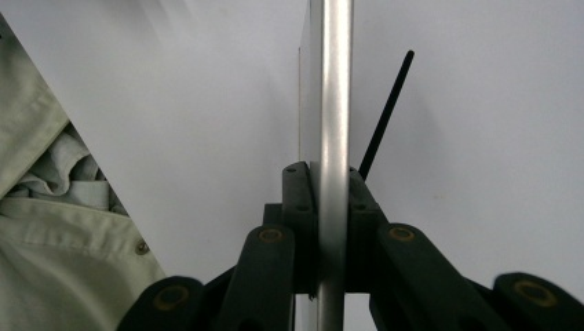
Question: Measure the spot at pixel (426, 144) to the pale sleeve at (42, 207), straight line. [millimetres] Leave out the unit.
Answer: 359

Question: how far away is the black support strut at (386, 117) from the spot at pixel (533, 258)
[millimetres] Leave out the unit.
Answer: 191

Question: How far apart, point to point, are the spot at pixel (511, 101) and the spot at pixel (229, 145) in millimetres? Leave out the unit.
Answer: 248

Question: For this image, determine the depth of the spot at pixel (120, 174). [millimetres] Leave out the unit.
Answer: 270

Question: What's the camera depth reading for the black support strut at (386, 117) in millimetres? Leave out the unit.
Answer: 260

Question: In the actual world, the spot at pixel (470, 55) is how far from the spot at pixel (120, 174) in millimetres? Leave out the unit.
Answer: 324

